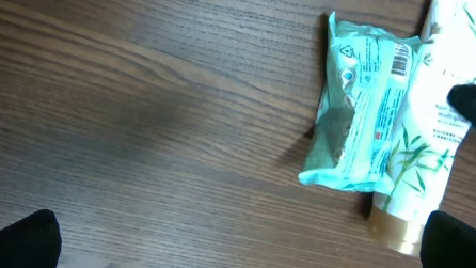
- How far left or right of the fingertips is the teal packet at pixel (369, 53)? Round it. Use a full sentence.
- To be in line with the teal packet at pixel (369, 53), the fingertips should slide 0.09 m to the right.
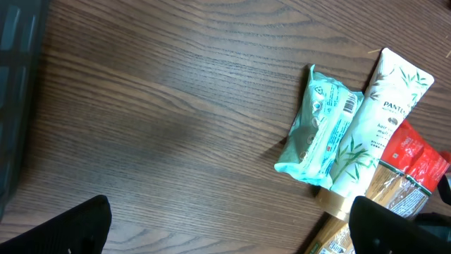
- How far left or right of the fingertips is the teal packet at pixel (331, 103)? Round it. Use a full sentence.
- To be in line with the teal packet at pixel (331, 103), the fingertips should slide 0.11 m to the right.
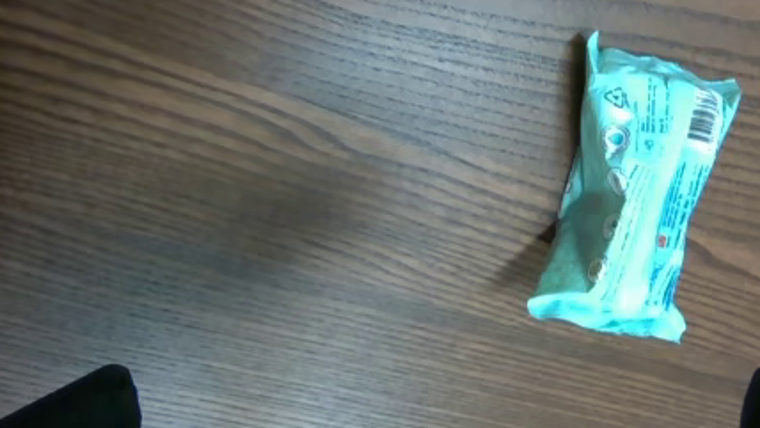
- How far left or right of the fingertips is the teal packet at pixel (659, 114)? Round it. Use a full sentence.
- To be in line with the teal packet at pixel (659, 114), the fingertips should slide 0.10 m to the right.
